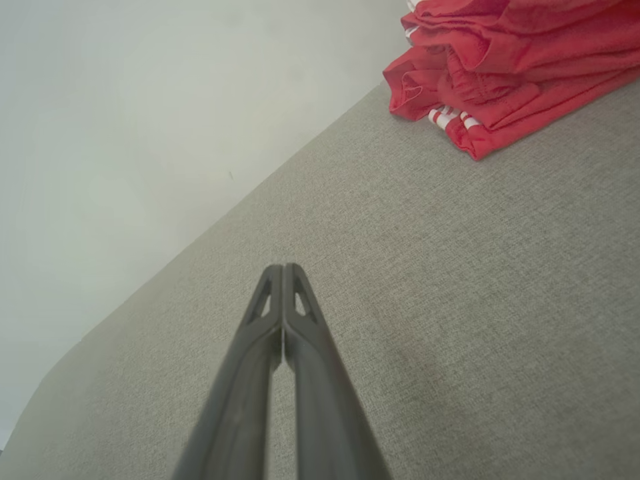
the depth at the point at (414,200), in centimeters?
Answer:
around 23.4 centimeters
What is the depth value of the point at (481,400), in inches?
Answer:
around 5.5 inches
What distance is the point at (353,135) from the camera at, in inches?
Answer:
around 14.3 inches
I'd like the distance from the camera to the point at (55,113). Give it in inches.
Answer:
around 20.5 inches
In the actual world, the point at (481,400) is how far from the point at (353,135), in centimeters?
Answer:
around 29.1 centimeters
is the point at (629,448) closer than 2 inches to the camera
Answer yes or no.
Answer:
no
